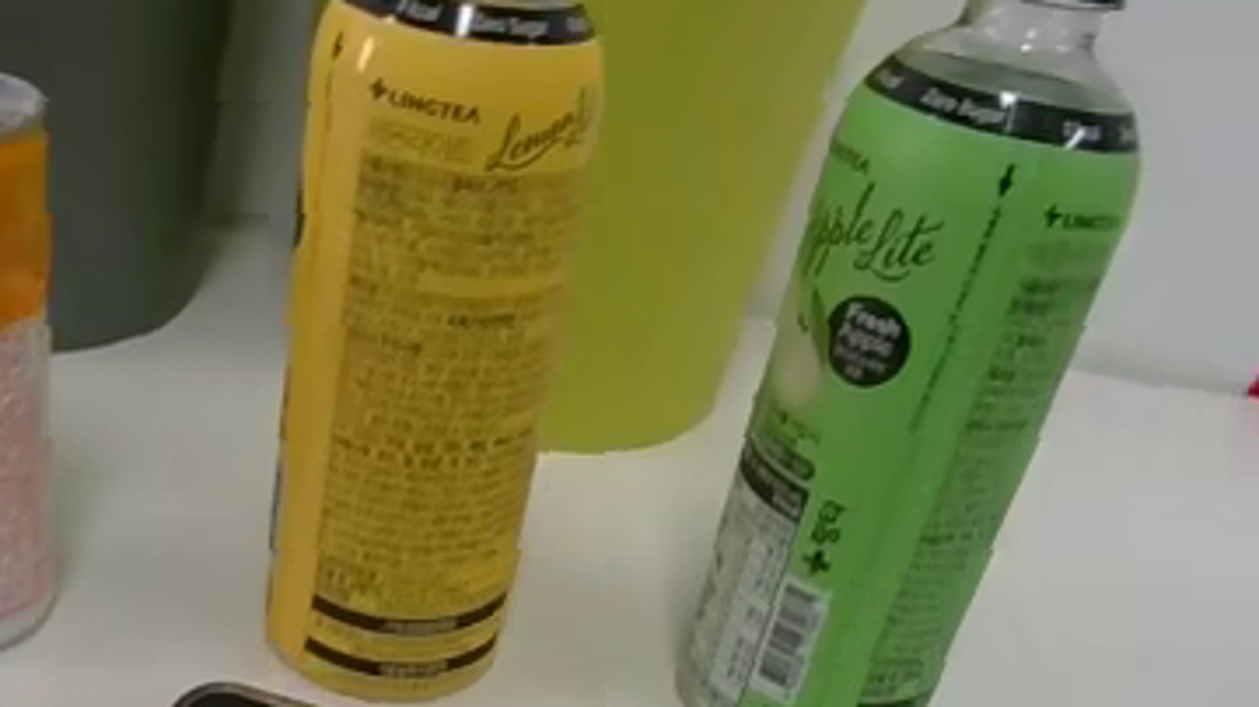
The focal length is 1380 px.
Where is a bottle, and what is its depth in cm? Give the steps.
Pixel: (945, 257)
Endpoints: (794, 259), (1063, 368)
Size in pixels = √((1063 - 794)² + (368 - 259)²) = 290 px
Real size ≈ 6.1 cm
Distance from the camera = focal length × real size / size in pixels = 1380 × 6.1 / 290 = 29.0 cm
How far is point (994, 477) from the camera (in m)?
0.298
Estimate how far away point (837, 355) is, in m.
0.292
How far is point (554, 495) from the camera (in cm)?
45.5
